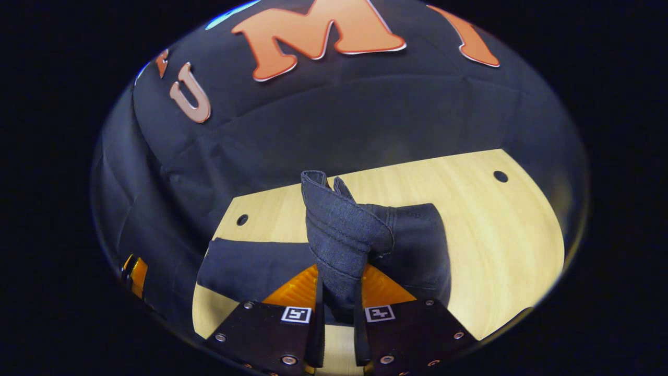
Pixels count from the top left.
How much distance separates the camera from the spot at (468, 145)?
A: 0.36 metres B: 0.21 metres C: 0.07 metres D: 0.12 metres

A

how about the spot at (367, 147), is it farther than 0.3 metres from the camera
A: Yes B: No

A

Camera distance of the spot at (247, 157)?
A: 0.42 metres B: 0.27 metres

A

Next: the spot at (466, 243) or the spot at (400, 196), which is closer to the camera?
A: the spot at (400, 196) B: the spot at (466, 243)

B

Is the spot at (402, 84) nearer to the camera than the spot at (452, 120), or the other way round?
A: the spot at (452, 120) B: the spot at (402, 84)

B

